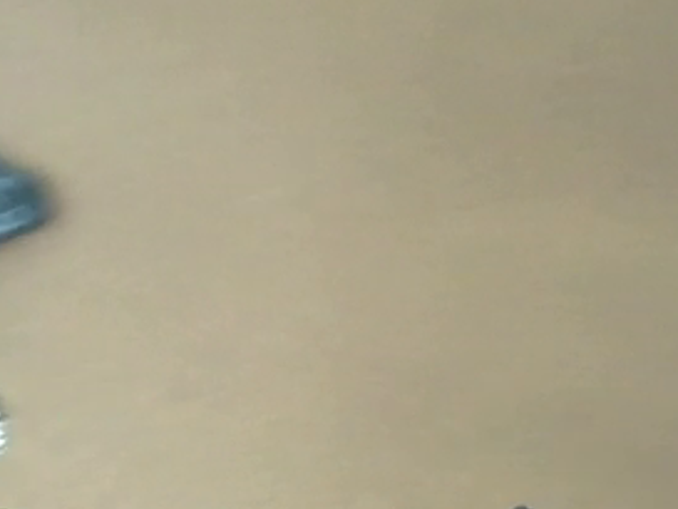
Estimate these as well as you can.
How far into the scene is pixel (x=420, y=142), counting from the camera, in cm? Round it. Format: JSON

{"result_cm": 27}

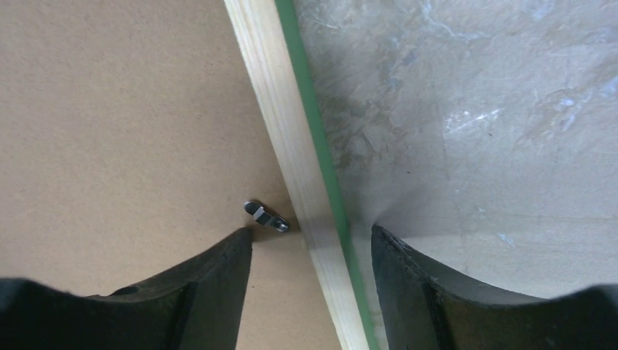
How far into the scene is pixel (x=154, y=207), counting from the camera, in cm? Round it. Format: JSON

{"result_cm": 16}

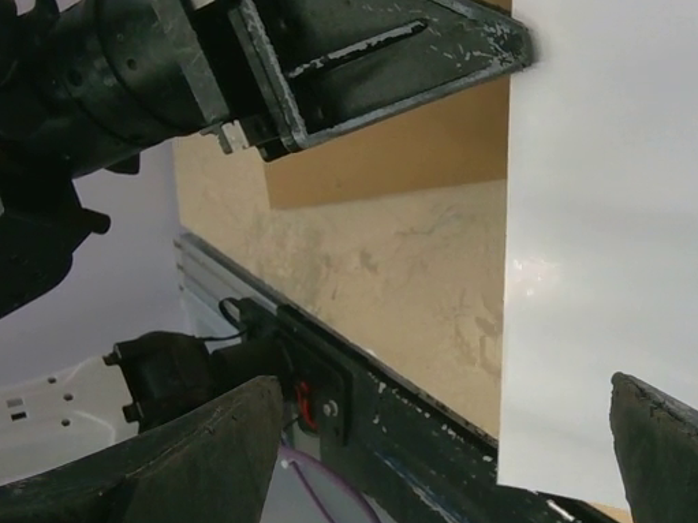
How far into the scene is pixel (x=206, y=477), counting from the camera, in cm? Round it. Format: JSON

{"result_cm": 11}

